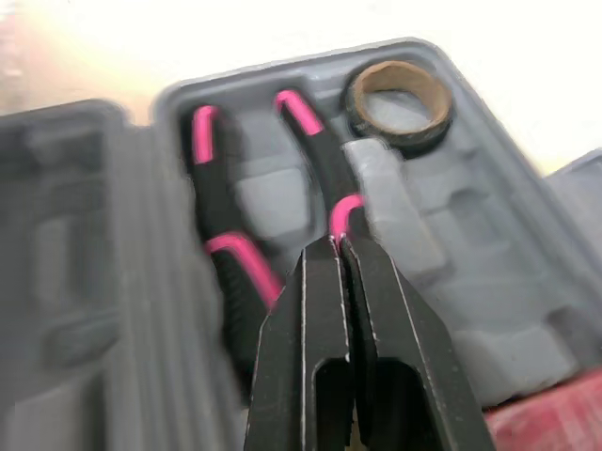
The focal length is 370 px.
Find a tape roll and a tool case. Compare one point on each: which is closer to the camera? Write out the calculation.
Tape roll: at (389, 75), depth ~ 14.4 cm
Tool case: at (116, 364), depth ~ 9.8 cm
Compare the depths: 9.8 < 14.4
Closer: tool case
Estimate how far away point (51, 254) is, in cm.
12.0
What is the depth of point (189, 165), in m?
0.126
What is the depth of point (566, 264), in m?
0.105
